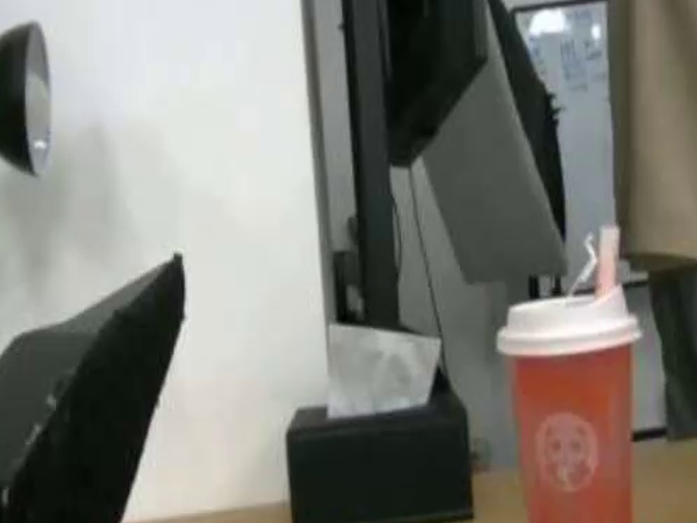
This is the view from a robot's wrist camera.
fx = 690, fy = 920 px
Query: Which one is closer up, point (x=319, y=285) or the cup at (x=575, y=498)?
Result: The cup at (x=575, y=498) is nearer the lens.
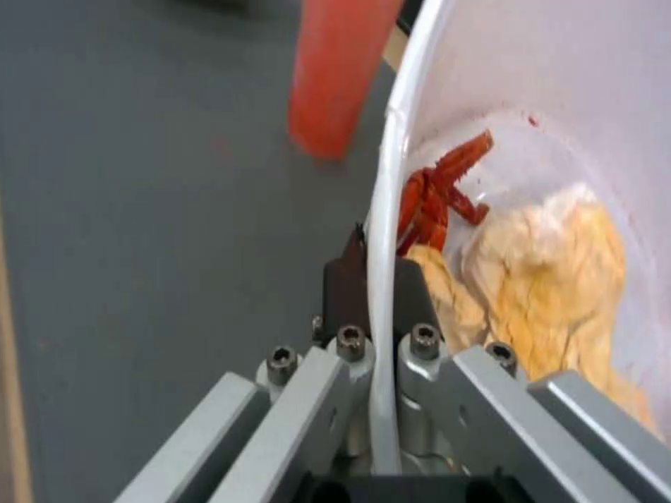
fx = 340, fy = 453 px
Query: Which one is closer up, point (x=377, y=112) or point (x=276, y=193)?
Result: Point (x=276, y=193) is nearer the lens.
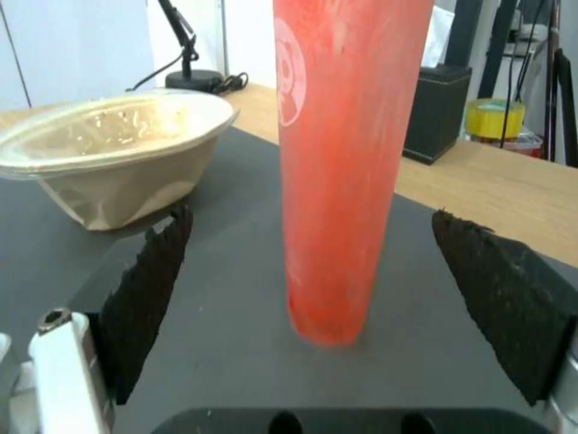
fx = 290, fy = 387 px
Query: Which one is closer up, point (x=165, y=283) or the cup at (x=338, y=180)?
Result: Point (x=165, y=283) is nearer the lens.
